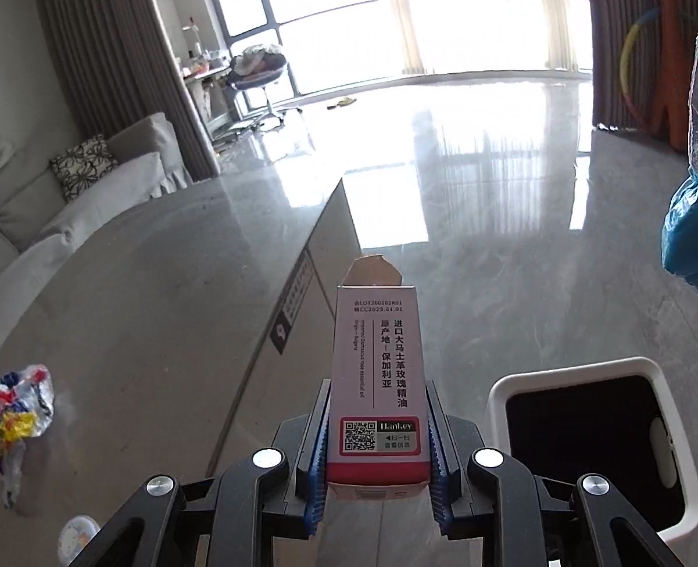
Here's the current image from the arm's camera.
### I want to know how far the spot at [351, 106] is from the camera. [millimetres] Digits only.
2780

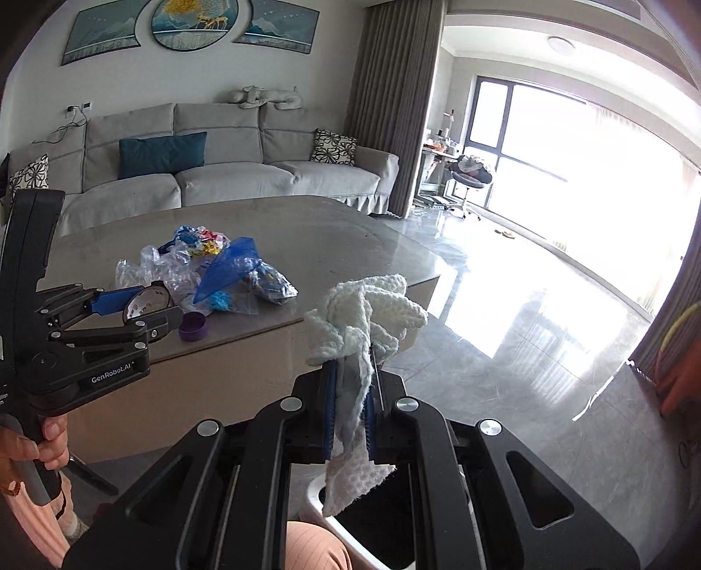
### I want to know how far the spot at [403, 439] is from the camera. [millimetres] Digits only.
67

